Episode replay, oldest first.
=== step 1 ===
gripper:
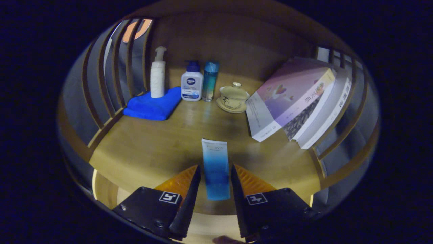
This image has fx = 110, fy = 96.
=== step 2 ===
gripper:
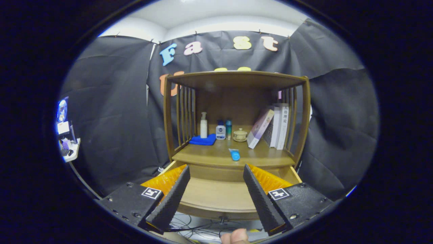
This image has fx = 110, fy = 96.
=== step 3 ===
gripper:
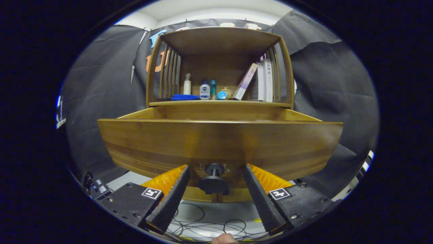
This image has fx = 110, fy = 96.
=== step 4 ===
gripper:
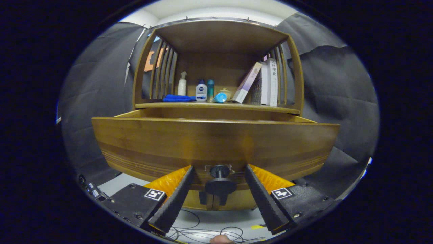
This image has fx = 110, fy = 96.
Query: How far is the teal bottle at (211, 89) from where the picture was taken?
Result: Looks like 571 mm.
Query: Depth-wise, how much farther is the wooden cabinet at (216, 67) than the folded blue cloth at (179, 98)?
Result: Around 99 mm, I think.
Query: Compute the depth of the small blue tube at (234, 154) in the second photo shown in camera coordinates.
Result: Close to 428 mm.
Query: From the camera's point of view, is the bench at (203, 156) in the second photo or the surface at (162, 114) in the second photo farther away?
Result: The farther one is the surface at (162, 114) in the second photo.
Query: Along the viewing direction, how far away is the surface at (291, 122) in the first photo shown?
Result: Roughly 251 mm from the viewpoint.
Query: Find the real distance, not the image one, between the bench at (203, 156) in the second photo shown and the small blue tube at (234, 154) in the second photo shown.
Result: About 138 mm.
